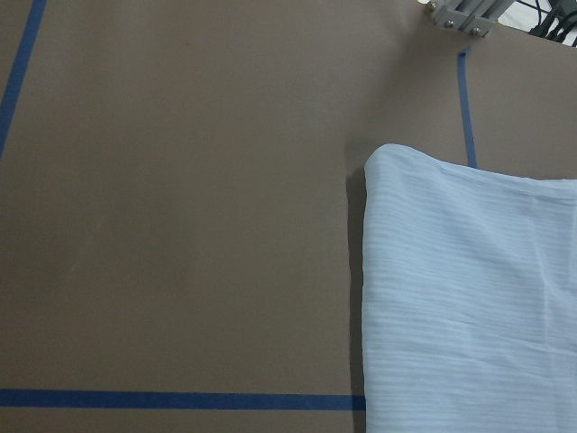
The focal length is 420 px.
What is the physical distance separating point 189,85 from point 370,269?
0.210m

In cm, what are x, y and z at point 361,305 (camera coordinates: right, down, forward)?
(5.6, 6.7, 32.5)

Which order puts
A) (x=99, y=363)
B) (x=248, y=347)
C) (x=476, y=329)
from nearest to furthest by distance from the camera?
(x=99, y=363), (x=248, y=347), (x=476, y=329)

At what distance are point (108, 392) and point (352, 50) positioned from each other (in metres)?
0.354

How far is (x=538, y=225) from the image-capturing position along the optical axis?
15.71 inches

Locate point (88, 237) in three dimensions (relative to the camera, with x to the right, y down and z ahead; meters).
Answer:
(-0.137, 0.013, 0.288)

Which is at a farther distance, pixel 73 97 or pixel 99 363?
pixel 73 97

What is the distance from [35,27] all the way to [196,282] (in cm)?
23.9

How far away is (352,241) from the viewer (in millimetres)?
342

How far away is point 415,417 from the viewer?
305 mm

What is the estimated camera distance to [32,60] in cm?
31.8

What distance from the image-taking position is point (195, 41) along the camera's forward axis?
363 millimetres

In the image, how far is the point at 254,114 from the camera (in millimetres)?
355

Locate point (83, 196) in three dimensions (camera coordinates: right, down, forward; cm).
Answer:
(-14.5, -1.6, 29.6)

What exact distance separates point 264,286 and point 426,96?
0.251m

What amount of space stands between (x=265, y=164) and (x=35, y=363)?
8.23 inches

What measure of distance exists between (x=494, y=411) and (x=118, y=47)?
415 mm

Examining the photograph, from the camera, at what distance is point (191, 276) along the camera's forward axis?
29.8 centimetres

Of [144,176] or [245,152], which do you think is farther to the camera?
[245,152]

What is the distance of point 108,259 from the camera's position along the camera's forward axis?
0.940 ft

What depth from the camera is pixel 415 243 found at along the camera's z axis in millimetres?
353

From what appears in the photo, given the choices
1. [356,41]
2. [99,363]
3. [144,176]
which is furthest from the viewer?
[356,41]

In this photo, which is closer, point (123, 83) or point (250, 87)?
point (123, 83)
